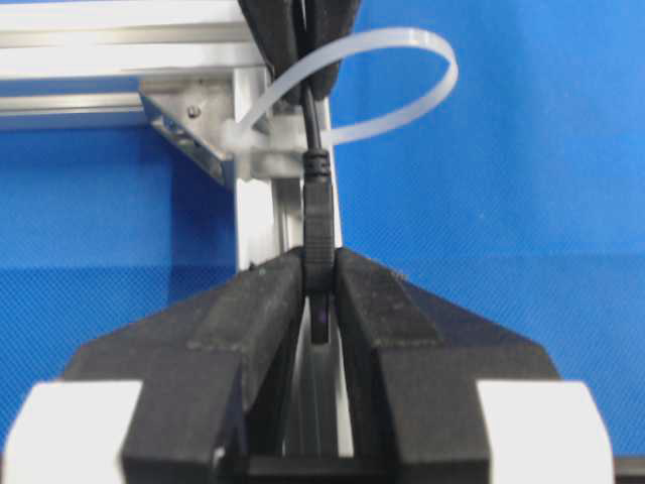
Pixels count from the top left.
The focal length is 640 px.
How much distance separates the camera from the corner bracket near 191,125?
Answer: 19.6 centimeters.
In this picture, how far from the camera is the spot at 571,174?
Answer: 22.4 centimeters.
Less than 40 centimeters between the lens and the spot at 181,115? Answer yes or no.
Answer: Yes.
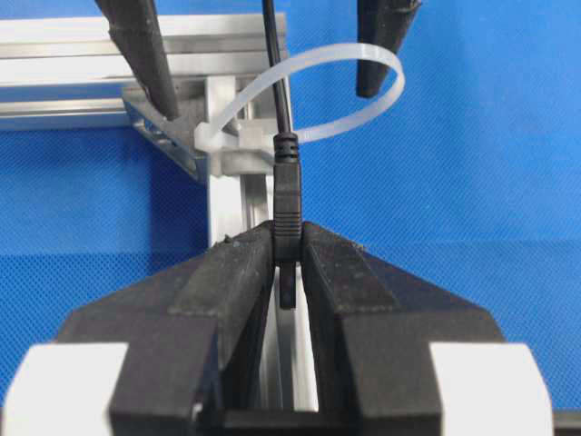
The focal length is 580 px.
How much distance separates the camera from the spot at 150,290?
Answer: 8.9 centimeters.
In this picture, how far from the camera is the spot at 100,270?
Answer: 19.9 centimeters.
Less than 40 centimeters between the lens and the spot at 523,308? Answer yes or no.
Answer: Yes.
